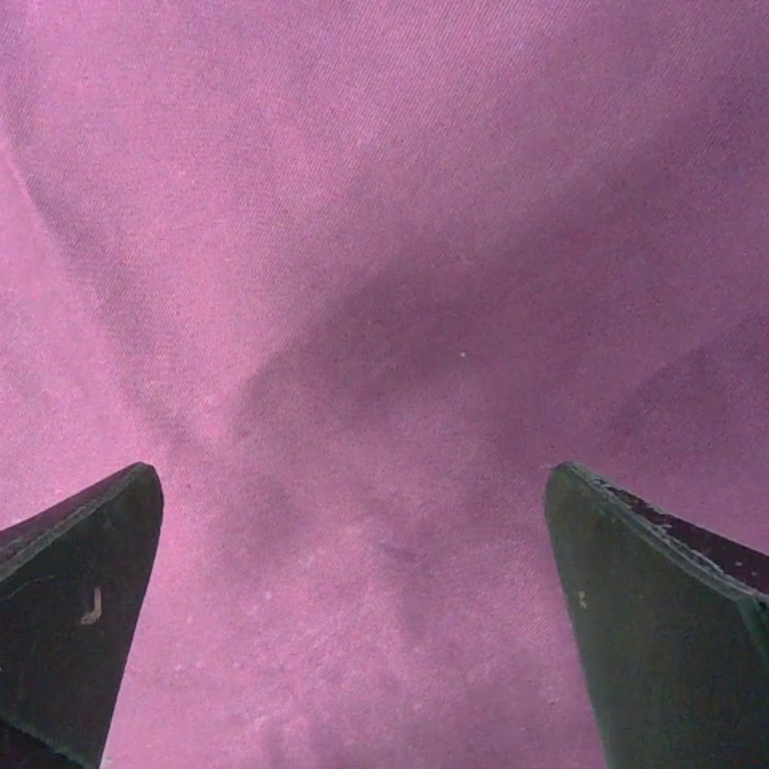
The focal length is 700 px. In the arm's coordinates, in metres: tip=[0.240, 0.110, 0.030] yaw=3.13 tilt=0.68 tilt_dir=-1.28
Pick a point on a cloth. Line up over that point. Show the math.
Cloth: pixel (351, 257)
Where the gripper would land: (378, 441)
Offset right in the picture ≈ -0.007 m
Offset up in the picture ≈ 0.046 m
Picture right, in the arm's axes = (cos(yaw), sin(yaw)) = (cos(3.13), sin(3.13)) = (-1.000, 0.012)
Picture up, in the arm's axes = (-sin(yaw), cos(yaw)) = (-0.012, -1.000)
Move = offset right · picture right + offset up · picture up = -0.007 · (-1.000, 0.012) + 0.046 · (-0.012, -1.000) = (0.006, -0.046) m
Target = tip + move = (0.240, 0.110) + (0.006, -0.046) = (0.246, 0.064) m
Length of the move = √(0.006² + (-0.046)²) = 0.046 m
Lined up already (within 0.02 m)? 0.046 ≥ 0.02, so no
